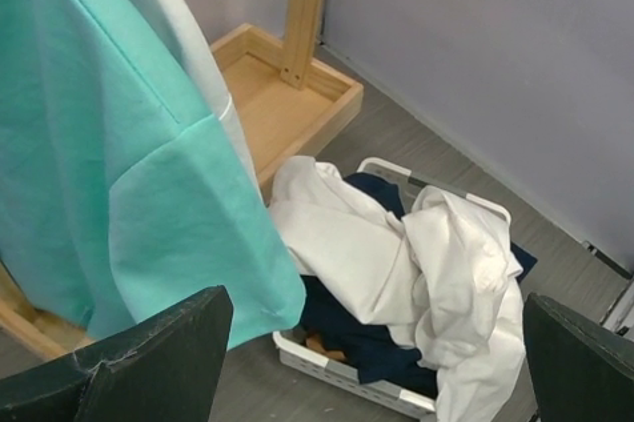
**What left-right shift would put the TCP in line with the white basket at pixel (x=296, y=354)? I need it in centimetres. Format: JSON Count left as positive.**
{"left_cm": 8.7}

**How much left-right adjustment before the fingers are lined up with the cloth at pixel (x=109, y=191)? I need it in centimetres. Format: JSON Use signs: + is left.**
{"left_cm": 14.2}

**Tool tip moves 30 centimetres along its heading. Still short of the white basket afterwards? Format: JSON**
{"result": false}

